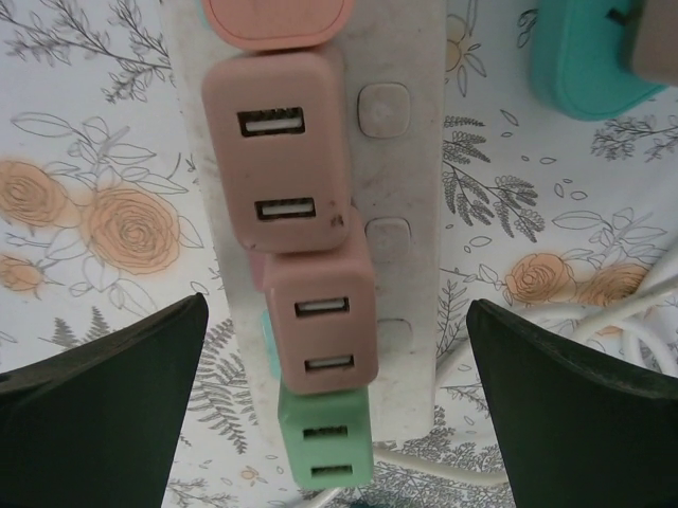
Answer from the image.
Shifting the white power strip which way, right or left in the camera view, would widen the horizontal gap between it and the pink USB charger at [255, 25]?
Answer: Right.
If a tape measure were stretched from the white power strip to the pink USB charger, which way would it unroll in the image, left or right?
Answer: Left.
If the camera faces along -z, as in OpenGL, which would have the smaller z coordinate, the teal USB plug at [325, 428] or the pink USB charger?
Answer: The teal USB plug.
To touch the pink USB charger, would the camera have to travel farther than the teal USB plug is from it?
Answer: No.
